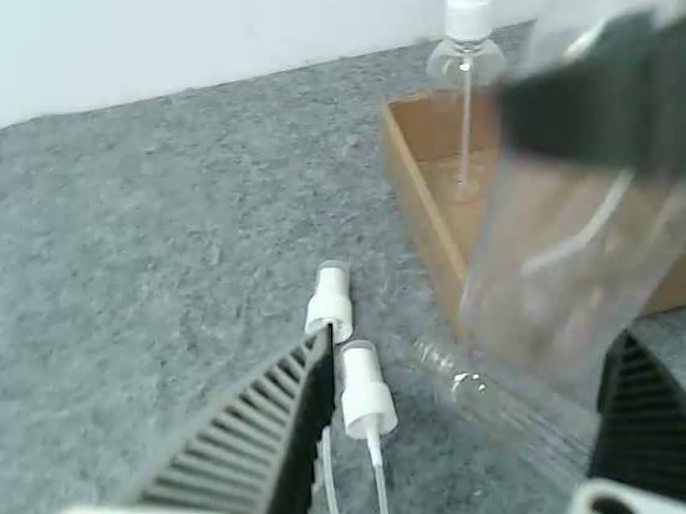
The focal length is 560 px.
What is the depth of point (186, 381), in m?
0.25
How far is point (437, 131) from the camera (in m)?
0.32
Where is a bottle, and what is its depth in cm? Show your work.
Location: (466, 62)
Edge pixels: (428, 66), (494, 79)
Apparent size = √((494 - 428)² + (79 - 66)²) = 67 px
Real size ≈ 3.5 cm
Distance = focal length · real size / apparent size = 560 · 3.5 / 67 = 29.3 cm
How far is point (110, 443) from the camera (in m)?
0.24
